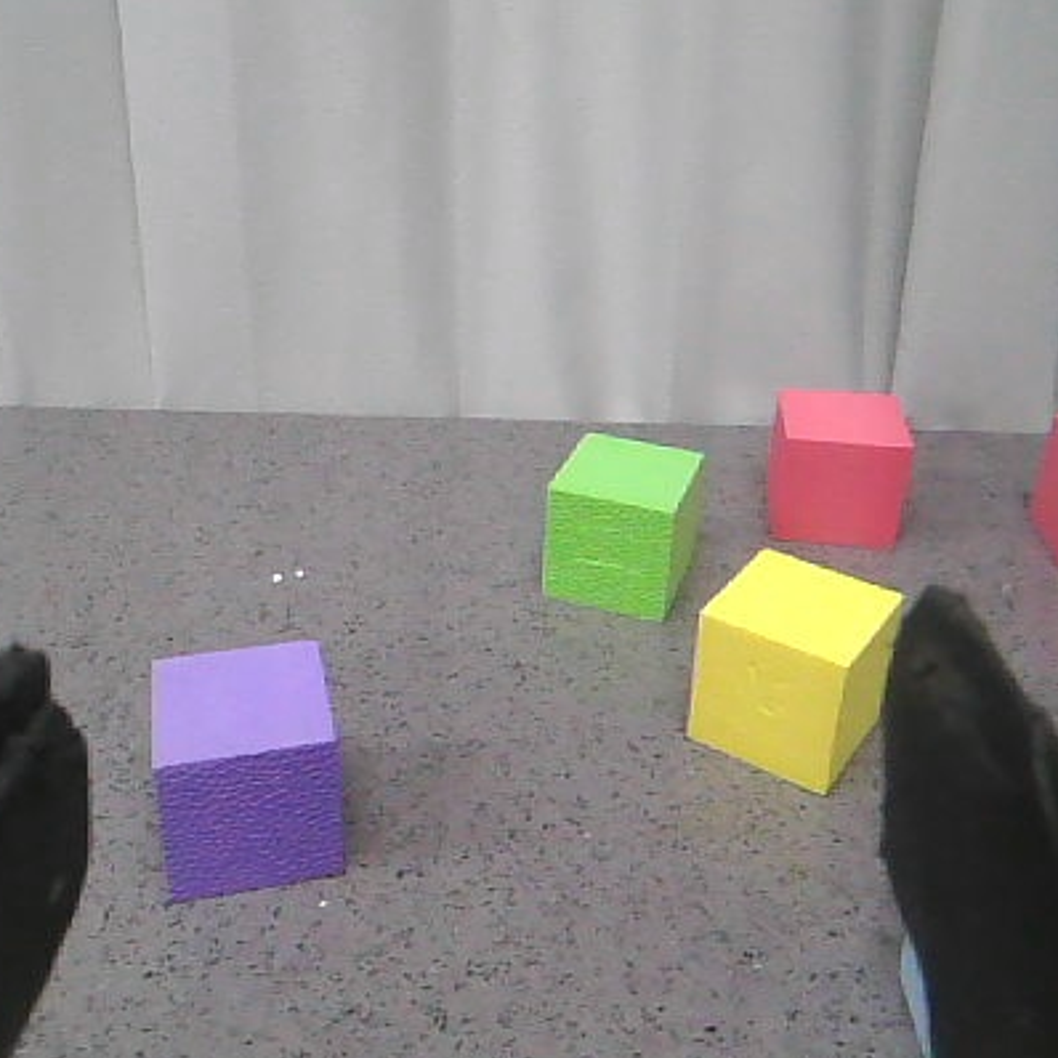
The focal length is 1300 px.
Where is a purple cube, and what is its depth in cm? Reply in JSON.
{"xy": [243, 729], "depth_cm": 44.0}
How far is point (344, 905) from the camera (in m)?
0.451
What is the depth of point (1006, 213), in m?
0.717
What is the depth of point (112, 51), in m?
0.701
